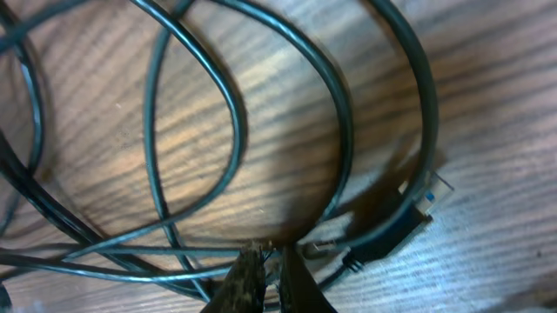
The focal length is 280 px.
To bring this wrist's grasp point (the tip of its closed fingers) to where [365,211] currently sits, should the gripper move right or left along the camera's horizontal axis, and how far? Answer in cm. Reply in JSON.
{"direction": "right", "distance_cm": 3.5}

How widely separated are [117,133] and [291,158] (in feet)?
0.287

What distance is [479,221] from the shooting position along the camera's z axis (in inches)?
3.85

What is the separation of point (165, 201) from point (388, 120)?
0.110m

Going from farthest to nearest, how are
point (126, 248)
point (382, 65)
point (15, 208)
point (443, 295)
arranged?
1. point (15, 208)
2. point (126, 248)
3. point (443, 295)
4. point (382, 65)

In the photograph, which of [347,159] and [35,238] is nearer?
[347,159]

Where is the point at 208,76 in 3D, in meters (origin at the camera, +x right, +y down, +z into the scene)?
(-0.026, -0.031, 0.110)

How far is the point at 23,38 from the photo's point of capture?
0.438 feet

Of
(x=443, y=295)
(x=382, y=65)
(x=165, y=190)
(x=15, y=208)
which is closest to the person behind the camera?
(x=382, y=65)

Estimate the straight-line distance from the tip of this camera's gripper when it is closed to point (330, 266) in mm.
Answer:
41

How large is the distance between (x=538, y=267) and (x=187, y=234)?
14.5 centimetres

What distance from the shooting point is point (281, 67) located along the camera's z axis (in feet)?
0.329

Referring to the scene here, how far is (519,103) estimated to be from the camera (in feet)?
0.270

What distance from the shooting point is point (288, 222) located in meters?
0.123

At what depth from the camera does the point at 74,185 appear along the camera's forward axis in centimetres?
16.1

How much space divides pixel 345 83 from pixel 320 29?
19mm

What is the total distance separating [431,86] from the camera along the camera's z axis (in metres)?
0.087

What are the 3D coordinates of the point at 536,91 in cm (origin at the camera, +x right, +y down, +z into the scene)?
(7.5, -1.8, 8.0)

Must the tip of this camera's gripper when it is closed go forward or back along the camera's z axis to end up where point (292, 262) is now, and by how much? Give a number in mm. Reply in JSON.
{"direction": "back", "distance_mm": 18}

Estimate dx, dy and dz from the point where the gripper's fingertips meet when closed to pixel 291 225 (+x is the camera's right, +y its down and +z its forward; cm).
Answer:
(0.7, -0.4, 2.8)

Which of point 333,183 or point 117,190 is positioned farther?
point 117,190

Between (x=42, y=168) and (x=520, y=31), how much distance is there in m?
0.226

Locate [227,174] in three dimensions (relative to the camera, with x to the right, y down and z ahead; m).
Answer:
(-0.021, 0.008, 0.122)

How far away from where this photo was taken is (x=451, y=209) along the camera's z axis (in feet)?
0.326

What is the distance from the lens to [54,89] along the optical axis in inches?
5.48

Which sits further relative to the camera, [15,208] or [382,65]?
[15,208]

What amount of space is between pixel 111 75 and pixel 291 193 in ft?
0.312
